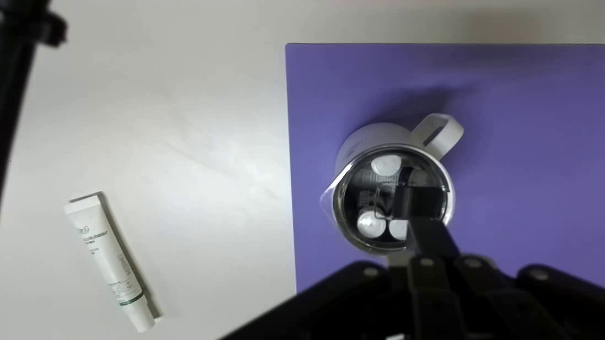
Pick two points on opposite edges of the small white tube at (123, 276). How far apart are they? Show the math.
Actual size ≈ 14.2 cm
Edges: (79, 200), (153, 326)
Size in pixels = √((153 − 79)² + (326 − 200)²) = 146 px
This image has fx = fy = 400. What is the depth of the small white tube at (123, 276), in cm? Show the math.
Depth = focal length × actual size / size in pixels = 400 × 14.2 / 146 = 38.9 cm
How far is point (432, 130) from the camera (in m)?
0.346
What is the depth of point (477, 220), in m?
0.393
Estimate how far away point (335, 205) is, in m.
0.281
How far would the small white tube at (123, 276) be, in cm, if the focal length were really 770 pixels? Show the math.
Depth = focal length × actual size / size in pixels = 770 × 14.2 / 146 = 74.9 cm
